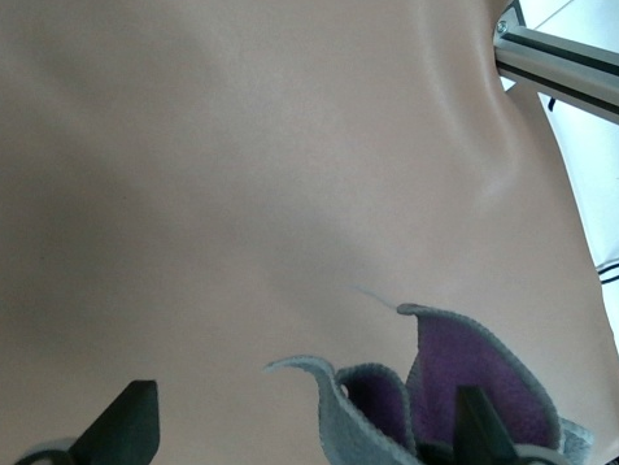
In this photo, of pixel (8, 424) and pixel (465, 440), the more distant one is pixel (8, 424).
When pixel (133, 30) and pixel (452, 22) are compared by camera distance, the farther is pixel (452, 22).
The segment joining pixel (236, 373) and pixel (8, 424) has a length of 23 cm.
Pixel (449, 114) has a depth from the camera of 52 cm.
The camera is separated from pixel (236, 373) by 60 cm.
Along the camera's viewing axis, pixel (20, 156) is 40 cm out.
